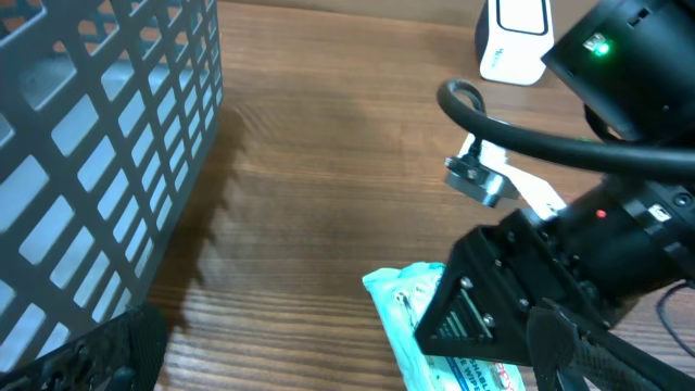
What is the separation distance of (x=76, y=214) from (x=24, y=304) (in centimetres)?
3.8

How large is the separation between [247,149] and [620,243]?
12.70 inches

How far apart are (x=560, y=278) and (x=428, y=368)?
106 millimetres

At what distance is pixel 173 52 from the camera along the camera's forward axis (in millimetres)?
217

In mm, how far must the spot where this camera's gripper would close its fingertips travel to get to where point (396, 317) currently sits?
170

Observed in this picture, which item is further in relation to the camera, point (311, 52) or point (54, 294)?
point (311, 52)

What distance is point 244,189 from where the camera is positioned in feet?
1.109

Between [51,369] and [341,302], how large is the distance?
229 mm

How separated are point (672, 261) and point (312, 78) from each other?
0.409 meters

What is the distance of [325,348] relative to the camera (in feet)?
0.838

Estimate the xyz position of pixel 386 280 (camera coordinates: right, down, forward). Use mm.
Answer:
(28, 65, 270)

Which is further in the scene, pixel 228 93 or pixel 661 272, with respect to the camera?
pixel 228 93

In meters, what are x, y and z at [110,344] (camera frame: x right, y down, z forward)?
(-0.050, 0.031, 0.072)

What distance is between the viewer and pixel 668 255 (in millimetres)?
146

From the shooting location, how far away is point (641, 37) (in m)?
0.129

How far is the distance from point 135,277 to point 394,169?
0.251 metres

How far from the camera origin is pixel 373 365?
251 millimetres

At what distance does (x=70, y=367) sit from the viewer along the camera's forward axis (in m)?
0.063

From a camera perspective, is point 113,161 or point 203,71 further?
point 203,71

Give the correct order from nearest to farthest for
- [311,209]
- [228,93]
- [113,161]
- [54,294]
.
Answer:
[54,294], [113,161], [311,209], [228,93]

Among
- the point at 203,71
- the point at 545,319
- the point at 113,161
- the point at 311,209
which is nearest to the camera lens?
the point at 545,319

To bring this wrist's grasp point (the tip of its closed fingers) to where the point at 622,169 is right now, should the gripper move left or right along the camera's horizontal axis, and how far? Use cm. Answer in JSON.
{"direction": "right", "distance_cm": 8.2}

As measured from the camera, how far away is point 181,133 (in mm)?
257

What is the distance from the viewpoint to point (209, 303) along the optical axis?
0.874 ft

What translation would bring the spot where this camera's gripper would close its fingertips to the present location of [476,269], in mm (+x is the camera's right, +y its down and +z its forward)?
(64, 3, 81)

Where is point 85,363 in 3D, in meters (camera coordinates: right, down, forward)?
(-0.050, 0.032, 0.066)

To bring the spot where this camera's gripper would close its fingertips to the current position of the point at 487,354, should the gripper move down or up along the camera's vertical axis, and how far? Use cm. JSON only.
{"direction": "down", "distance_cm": 4.5}
